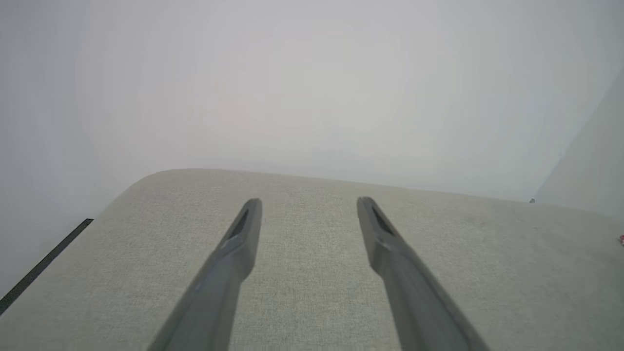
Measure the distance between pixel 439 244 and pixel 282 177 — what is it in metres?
0.26

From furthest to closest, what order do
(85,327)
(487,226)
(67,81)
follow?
(67,81), (487,226), (85,327)

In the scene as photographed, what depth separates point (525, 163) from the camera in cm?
61.4

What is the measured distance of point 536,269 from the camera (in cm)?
26.5

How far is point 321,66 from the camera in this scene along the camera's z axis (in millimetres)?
467

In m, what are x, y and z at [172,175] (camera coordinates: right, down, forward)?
(-0.243, 0.012, 0.421)

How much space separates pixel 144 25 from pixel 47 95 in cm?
29.2

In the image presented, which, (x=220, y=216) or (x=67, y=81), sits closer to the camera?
(x=220, y=216)

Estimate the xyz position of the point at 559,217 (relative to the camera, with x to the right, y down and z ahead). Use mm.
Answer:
(399, 77, 357)

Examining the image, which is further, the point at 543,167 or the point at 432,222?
the point at 543,167

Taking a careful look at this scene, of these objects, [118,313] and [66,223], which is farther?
[66,223]

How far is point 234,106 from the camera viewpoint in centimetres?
50.1

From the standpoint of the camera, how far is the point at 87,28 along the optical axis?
16.77 inches

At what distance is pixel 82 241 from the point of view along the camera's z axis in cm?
27.3

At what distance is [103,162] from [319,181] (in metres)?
0.54

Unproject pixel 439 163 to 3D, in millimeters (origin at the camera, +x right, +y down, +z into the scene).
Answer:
(331, -14, 597)

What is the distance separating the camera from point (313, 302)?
23.2 cm

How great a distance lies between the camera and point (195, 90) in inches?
19.04

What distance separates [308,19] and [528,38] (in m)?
0.45

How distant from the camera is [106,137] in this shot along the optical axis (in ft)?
1.76

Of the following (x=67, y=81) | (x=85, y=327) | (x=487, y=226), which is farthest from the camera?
(x=67, y=81)

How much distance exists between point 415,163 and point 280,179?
36.1 cm

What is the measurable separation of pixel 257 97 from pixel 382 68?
261mm
